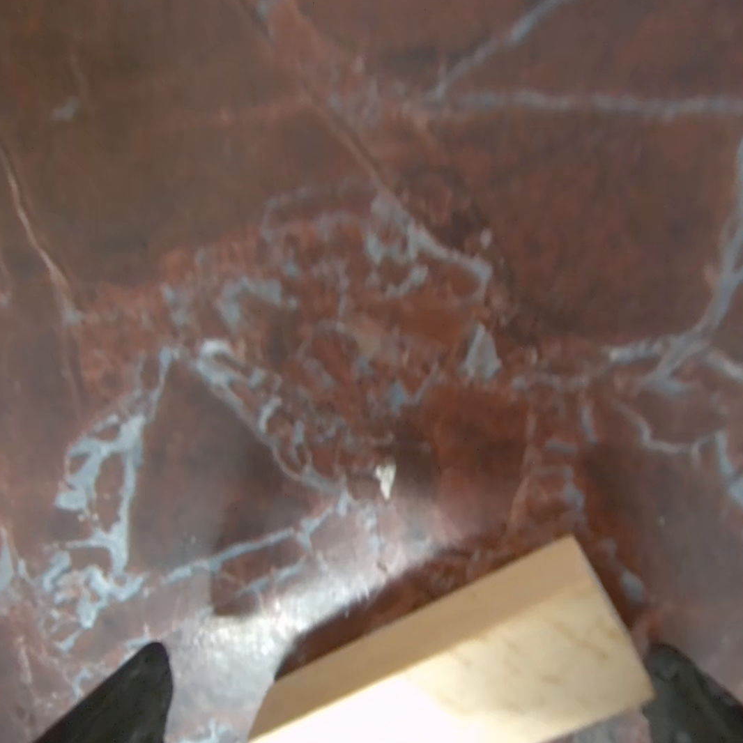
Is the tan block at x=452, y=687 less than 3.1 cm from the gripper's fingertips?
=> Yes
